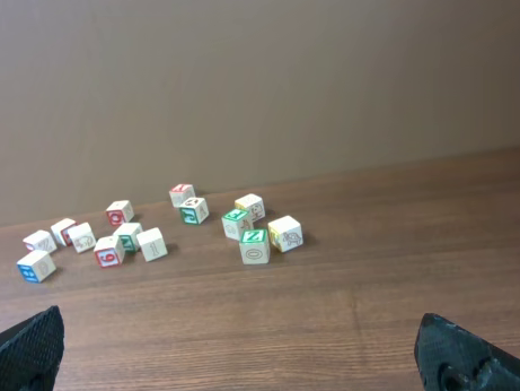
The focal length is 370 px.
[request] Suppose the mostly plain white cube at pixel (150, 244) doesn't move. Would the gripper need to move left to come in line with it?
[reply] yes
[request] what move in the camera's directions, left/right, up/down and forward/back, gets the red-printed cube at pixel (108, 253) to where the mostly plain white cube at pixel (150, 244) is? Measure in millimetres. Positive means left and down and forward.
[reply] [-58, -13, -8]
